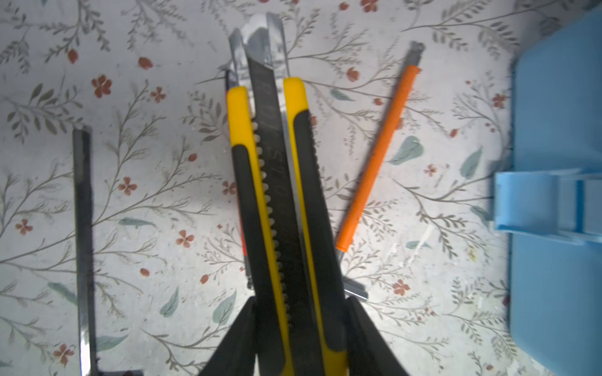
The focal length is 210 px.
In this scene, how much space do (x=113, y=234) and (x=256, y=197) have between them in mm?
176

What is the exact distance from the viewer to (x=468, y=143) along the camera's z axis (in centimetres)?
19.1

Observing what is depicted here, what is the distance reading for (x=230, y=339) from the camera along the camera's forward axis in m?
0.07

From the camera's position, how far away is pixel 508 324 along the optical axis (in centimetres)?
19.5

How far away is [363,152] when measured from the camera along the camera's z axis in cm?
18.7

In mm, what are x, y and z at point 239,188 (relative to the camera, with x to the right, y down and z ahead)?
(-23, 0, 77)

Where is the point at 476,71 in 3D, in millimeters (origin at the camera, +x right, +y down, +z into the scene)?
(158, -99, 191)

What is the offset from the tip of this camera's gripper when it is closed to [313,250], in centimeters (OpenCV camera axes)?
(0.5, -2.9, -1.6)

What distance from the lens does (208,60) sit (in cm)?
17.8

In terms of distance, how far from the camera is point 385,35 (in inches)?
7.32

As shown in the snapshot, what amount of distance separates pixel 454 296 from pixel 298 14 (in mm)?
273

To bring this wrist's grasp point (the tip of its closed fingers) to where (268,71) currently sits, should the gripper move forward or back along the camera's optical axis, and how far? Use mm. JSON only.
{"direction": "back", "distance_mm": 19}

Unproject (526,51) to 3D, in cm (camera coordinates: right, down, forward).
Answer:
(20.5, -11.6, 19.2)

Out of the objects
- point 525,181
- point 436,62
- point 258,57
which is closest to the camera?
point 258,57

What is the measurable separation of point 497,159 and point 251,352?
0.24 m

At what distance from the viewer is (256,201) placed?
0.251 ft

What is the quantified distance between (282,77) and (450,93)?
18.6 cm

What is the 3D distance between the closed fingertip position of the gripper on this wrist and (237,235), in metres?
0.10

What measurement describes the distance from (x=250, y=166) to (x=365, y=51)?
16.9 centimetres

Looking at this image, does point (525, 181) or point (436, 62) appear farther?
point (436, 62)

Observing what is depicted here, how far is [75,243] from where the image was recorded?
0.17m

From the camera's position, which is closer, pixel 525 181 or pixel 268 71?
pixel 268 71

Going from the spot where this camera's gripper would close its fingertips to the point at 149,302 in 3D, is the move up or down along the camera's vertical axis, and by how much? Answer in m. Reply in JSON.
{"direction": "down", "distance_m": 0.040}

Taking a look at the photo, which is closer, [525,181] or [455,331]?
[525,181]

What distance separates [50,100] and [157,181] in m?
0.10

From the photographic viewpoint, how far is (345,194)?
0.19 meters

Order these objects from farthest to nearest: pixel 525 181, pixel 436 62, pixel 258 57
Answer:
pixel 436 62 > pixel 525 181 > pixel 258 57
